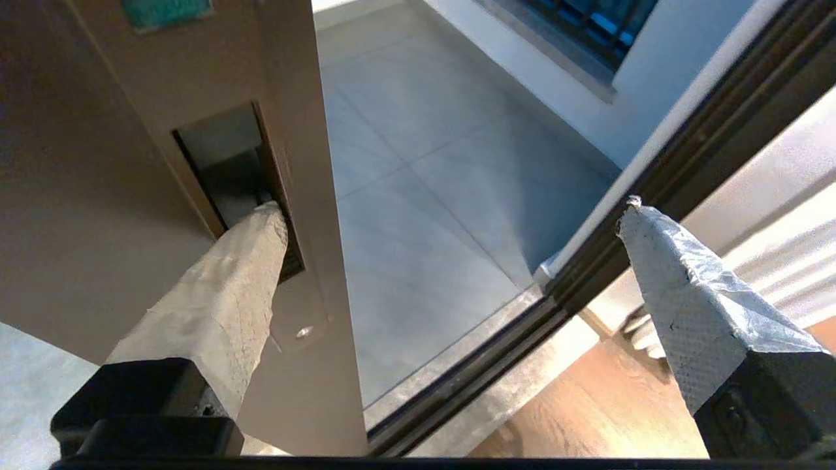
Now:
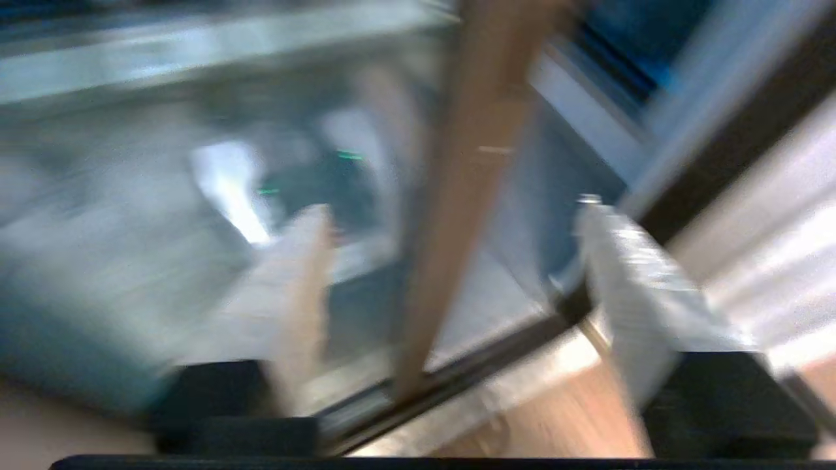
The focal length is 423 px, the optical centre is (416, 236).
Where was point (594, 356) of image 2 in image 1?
[596, 341]
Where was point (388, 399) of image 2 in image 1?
[386, 427]
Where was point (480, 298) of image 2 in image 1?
[468, 297]
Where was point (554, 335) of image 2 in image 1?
[553, 328]
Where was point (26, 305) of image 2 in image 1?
out of view
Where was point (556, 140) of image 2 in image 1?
[521, 112]
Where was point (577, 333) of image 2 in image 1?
[575, 319]
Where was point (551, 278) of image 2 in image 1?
[543, 267]
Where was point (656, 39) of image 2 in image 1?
out of view
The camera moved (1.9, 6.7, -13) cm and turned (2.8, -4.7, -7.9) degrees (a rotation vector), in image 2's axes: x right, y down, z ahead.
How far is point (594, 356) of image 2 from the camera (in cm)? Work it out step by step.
Same point in image 1: (596, 341)
Lens distortion: small
With the camera's turn undone = (596, 341) rotated by (-2.8, 4.7, 7.9) degrees = (623, 395)
Disparity in y = 395 - 356 = 39 px
Pixels from centre = 395 - 236 = 159 px
Depth = (focal length * move down - pixels from centre * move ahead) / disparity = (423 * 6.7 - 159 * (-13)) / 39 = (2834.1 - (-2067)) / 39 = 4901.1 / 39 = 125.7 cm
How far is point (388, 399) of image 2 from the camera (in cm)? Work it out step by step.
Same point in image 1: (386, 427)
Lens distortion: small
With the camera's turn undone = (386, 427) rotated by (-2.8, 4.7, 7.9) degrees = (392, 448)
Disparity in y = 448 - 399 = 49 px
Pixels from centre = 448 - 236 = 212 px
Depth = (focal length * move down - pixels from centre * move ahead) / disparity = (423 * 6.7 - 212 * (-13)) / 49 = (2834.1 - (-2756)) / 49 = 5590.1 / 49 = 114.1 cm
